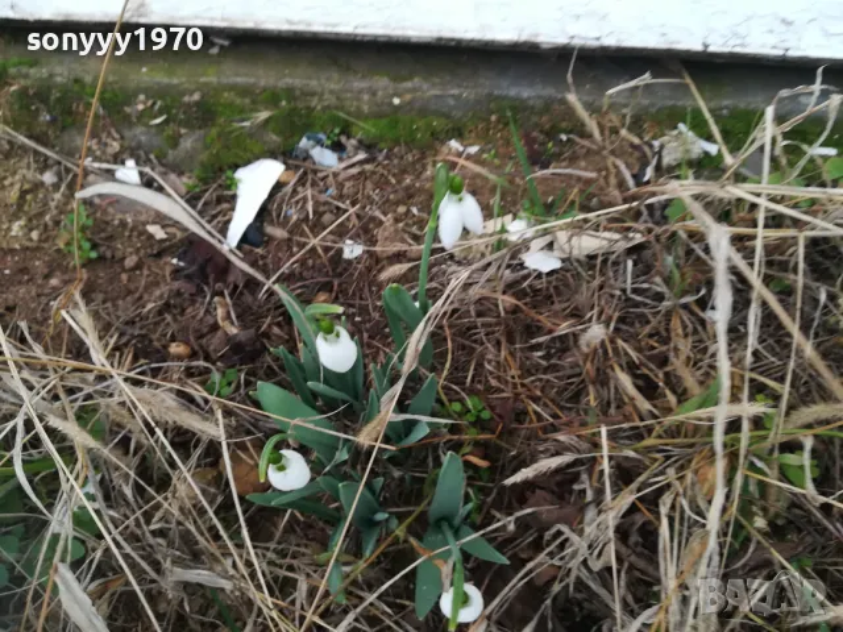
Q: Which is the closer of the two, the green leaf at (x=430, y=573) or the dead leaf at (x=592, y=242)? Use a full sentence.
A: Looking at the green leaf at (x=430, y=573) and the dead leaf at (x=592, y=242), what sits nearer the lens is the green leaf.
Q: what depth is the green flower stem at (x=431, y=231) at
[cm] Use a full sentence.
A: The distance from the camera to the green flower stem at (x=431, y=231) is 44.6 centimetres.
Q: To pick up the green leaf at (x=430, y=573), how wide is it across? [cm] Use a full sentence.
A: A grasp on the green leaf at (x=430, y=573) requires a jaw opening of about 1.2 centimetres.
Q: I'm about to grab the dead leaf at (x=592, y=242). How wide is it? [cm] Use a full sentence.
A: The real width of the dead leaf at (x=592, y=242) is roughly 1.2 centimetres.
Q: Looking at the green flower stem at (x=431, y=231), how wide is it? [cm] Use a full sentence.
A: The width of the green flower stem at (x=431, y=231) is 0.3 centimetres.
